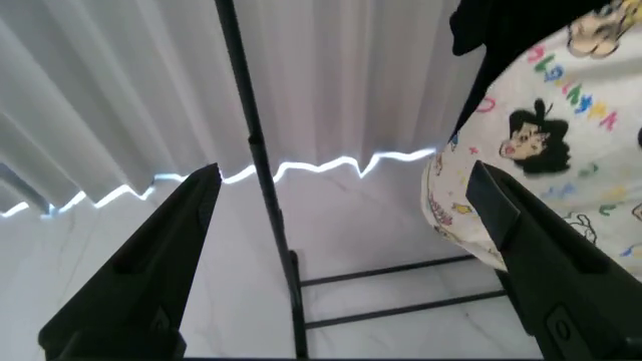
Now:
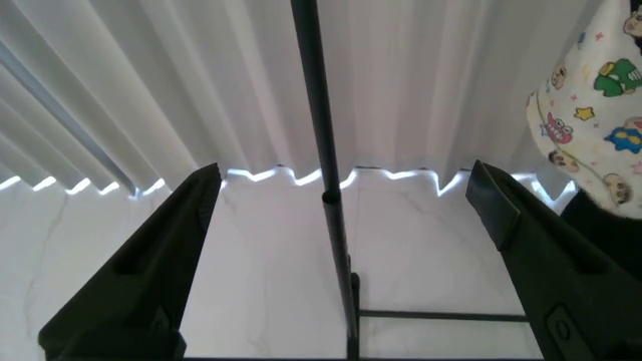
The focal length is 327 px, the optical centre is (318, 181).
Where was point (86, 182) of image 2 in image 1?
out of view
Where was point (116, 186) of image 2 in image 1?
[25, 205]
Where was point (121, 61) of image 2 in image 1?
[28, 63]
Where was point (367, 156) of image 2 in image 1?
[292, 152]
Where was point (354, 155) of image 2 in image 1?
[280, 153]
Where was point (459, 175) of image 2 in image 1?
[376, 158]
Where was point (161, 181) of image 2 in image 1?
[81, 194]
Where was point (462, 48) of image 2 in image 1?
[359, 42]
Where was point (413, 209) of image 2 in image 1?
[338, 189]
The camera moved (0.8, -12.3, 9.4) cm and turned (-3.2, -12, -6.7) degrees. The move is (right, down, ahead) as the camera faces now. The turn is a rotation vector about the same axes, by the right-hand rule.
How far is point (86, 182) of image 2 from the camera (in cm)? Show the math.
In image 1: out of view, so can't triangulate
Depth by eye ≈ 149.2 cm
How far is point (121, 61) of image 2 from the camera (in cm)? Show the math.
In image 1: (28, 63)
Lens distortion: small
Without the rotation = (28, 63) rotated by (3.2, 12, 6.7) degrees = (142, 34)
Disparity in y = 34 - 61 = -27 px
Pixels from centre = 34 - 181 = -147 px
Depth = (focal length · move down - pixels from centre · move ahead) / disparity = (327 · (-12.3) - (-147) · 9.4) / (-27) = (-4022.1 - (-1381.8)) / (-27) = -2640.3 / (-27) = 97.8 cm
